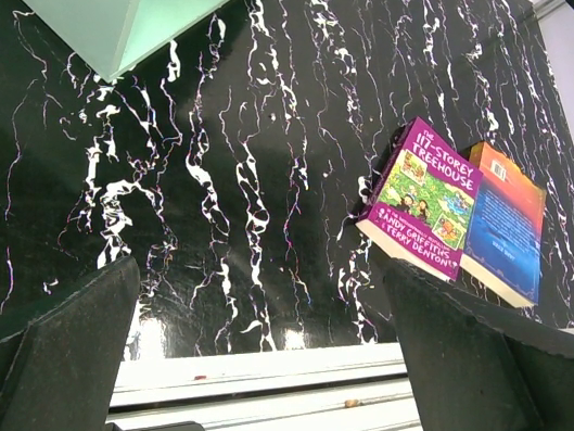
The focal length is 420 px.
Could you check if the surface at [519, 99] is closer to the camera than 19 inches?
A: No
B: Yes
A
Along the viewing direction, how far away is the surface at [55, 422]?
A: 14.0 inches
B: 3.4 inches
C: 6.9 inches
B
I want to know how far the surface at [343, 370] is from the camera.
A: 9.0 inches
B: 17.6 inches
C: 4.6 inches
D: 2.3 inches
B
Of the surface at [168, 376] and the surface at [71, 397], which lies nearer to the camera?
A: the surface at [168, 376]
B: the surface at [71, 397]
B
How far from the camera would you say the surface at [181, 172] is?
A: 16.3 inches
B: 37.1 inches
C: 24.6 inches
A
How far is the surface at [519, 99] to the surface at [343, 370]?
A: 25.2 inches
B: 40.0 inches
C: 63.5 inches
A
